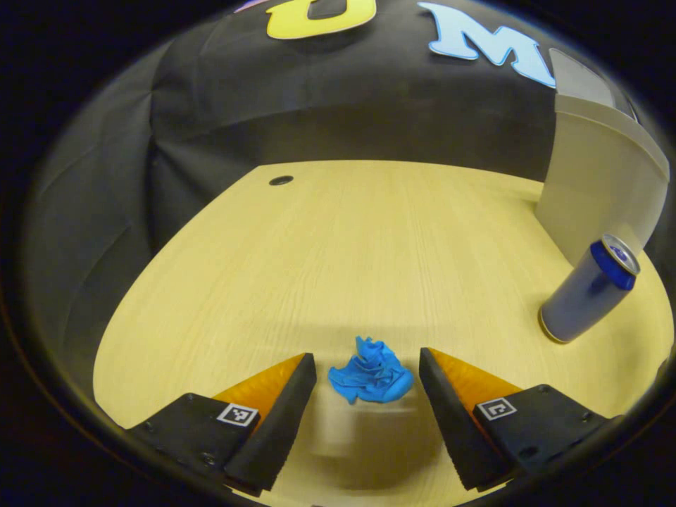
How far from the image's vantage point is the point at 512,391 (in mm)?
61

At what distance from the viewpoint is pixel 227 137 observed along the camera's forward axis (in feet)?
1.587

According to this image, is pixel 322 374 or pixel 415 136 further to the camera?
pixel 415 136

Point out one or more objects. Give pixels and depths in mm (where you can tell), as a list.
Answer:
- grey garbage bin (598,183)
- pop can (586,290)
- pale wooden desktop (362,239): 291 mm
- crumpled paper (370,372)

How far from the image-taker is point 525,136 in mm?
321

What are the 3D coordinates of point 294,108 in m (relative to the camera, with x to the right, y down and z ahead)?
(-0.111, -0.377, 0.411)

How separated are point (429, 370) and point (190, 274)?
12.69 inches

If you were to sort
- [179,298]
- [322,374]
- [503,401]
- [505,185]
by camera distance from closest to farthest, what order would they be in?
[503,401], [322,374], [179,298], [505,185]

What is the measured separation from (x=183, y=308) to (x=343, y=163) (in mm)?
472

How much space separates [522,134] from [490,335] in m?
0.527

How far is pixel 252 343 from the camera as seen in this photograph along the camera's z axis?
0.196 m

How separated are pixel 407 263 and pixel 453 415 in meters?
0.201

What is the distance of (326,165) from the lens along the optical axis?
502mm

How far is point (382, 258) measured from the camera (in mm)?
261

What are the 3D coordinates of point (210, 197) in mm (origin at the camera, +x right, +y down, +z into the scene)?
(-435, -213, 655)

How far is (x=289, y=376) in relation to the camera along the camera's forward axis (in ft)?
0.358

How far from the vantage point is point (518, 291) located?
199 millimetres

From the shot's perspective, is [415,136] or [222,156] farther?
[222,156]
